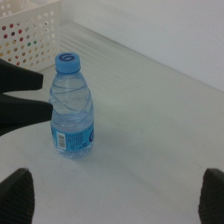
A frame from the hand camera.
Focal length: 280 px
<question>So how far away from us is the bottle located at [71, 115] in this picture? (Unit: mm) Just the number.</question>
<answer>374</answer>
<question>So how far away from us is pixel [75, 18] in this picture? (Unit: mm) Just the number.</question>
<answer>818</answer>
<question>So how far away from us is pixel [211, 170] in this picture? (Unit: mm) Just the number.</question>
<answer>114</answer>
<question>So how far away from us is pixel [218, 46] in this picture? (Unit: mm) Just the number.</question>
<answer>563</answer>
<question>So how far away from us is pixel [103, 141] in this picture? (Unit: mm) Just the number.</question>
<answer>468</answer>
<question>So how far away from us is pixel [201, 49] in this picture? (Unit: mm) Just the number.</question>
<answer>592</answer>
